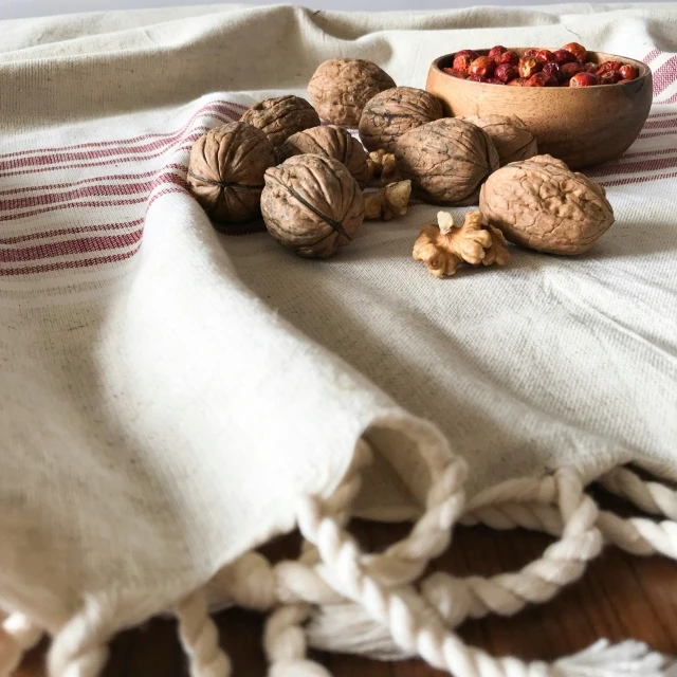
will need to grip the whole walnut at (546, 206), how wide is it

3.0 cm

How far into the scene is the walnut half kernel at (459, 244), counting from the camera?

33.8 cm

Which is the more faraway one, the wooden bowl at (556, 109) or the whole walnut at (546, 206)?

the wooden bowl

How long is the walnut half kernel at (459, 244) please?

2.9 cm

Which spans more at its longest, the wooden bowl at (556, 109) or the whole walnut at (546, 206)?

the wooden bowl

